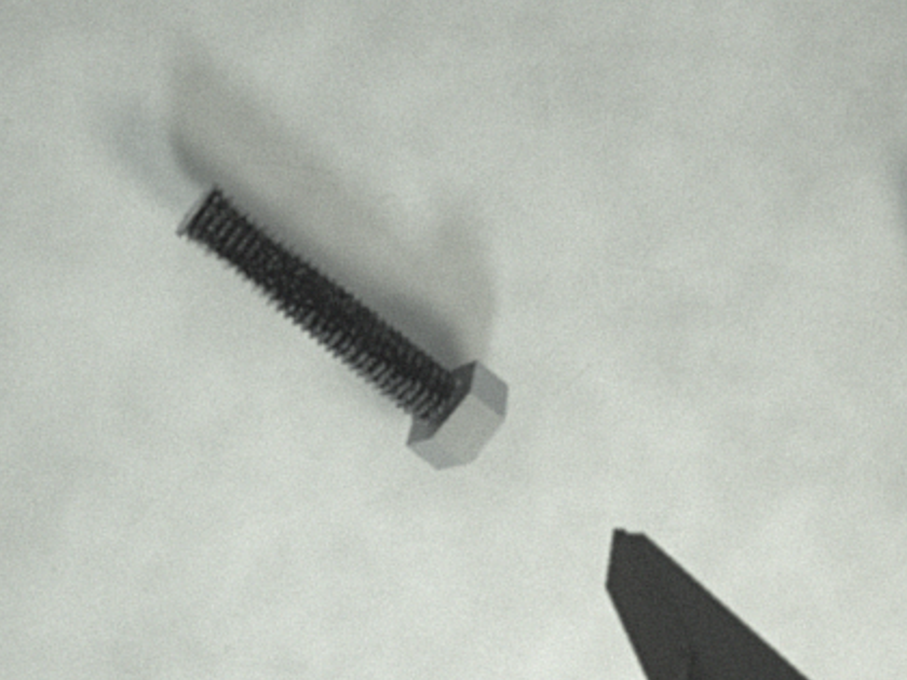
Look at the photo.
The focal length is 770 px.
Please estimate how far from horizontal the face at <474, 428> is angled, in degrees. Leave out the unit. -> 0
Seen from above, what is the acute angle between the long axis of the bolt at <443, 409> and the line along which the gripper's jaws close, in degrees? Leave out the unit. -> 39
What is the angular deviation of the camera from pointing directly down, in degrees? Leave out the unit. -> 16
